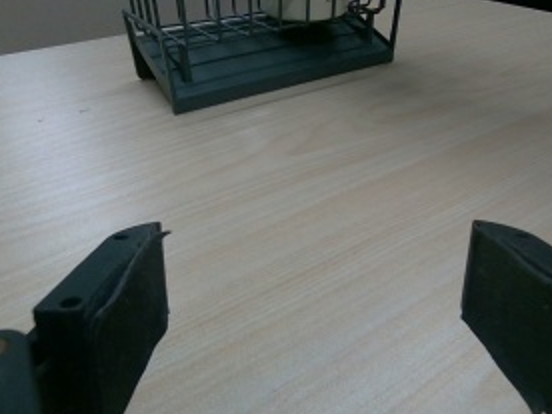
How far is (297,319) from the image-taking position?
184mm

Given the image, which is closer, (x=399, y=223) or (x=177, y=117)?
(x=399, y=223)

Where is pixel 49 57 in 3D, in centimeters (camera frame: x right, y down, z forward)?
(-24.5, -16.2, 47.4)

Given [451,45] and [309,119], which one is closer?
[309,119]

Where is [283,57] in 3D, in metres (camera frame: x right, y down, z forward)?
(0.007, -0.138, 0.401)

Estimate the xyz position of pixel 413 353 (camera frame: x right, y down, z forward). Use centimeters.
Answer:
(5.4, 5.8, 16.9)

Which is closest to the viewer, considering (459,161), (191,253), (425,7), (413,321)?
(413,321)

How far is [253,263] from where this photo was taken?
212 millimetres

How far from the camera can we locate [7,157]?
0.298 metres

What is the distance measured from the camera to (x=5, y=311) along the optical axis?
190mm

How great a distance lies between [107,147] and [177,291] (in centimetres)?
15.4

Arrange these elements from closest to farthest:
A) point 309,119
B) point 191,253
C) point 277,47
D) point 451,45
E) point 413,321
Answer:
point 413,321 < point 191,253 < point 309,119 < point 277,47 < point 451,45

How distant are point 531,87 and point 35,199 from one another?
411 mm

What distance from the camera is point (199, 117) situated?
34.4 centimetres

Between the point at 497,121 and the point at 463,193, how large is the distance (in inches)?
4.52

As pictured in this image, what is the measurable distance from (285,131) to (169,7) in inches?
62.74

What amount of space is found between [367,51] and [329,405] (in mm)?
359

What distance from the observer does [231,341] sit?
0.176 metres

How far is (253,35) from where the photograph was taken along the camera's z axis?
1.389 feet

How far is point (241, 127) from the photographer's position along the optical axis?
329 millimetres

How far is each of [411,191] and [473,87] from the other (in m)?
0.191

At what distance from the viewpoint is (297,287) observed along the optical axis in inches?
7.83
